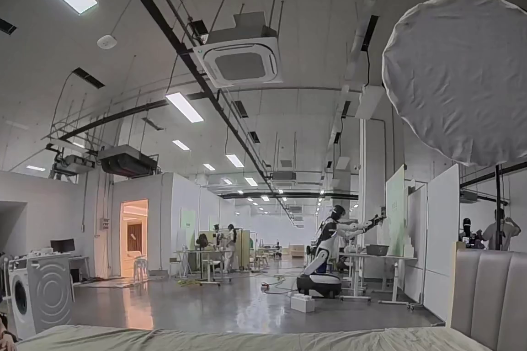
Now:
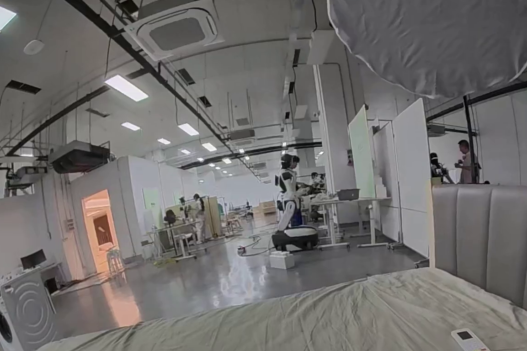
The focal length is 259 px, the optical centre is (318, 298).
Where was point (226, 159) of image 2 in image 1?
[264, 196]
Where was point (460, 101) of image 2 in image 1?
[492, 170]
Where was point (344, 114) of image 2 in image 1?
[383, 171]
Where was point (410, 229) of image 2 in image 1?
[431, 291]
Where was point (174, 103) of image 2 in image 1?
[226, 133]
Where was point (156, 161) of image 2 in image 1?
[198, 184]
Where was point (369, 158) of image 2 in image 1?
[401, 217]
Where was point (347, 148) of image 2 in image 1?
[381, 205]
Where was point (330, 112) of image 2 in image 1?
[370, 167]
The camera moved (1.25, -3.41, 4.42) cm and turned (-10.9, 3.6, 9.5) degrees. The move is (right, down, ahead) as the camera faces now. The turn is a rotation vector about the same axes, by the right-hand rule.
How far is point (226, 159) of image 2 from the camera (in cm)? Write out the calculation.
Match in image 1: (264, 196)
Lens distortion: too large to triangulate
Estimated depth ≈ 617.2 cm
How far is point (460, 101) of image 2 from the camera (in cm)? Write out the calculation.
Match in image 1: (492, 170)
Lens distortion: too large to triangulate
Estimated depth ≈ 552.3 cm
